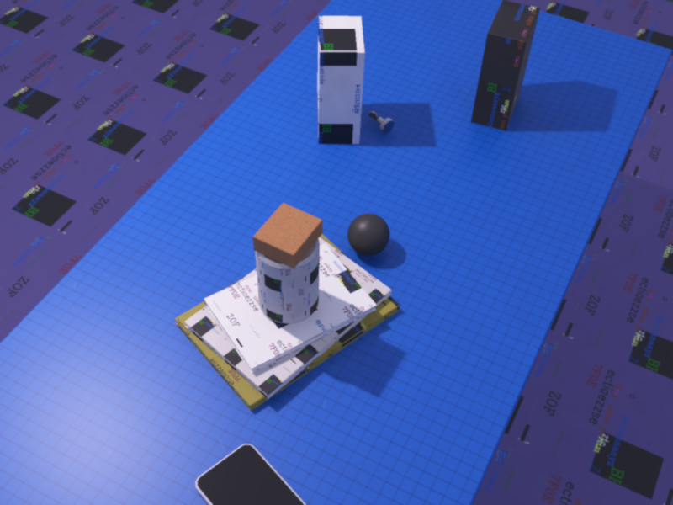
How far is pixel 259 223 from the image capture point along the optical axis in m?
1.175

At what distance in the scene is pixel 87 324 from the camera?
105.5 centimetres

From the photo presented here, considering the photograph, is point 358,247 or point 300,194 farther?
point 300,194

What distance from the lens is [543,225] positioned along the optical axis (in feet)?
3.891

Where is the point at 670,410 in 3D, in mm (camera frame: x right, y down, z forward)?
(759, 359, 1921)

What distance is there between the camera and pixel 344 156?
1269 mm

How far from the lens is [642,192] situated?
7.827 ft

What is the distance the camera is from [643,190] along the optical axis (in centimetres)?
239.0

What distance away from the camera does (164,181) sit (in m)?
1.225

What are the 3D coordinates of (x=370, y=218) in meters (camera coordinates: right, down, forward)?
(0.045, -0.045, 1.109)

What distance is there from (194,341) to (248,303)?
0.261ft

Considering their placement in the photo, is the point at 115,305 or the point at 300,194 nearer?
the point at 115,305

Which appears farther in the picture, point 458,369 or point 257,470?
point 458,369

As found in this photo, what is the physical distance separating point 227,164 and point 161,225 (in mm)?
148

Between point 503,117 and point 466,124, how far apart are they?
59mm

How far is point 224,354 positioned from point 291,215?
189mm

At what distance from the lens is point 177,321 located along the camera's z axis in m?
1.047
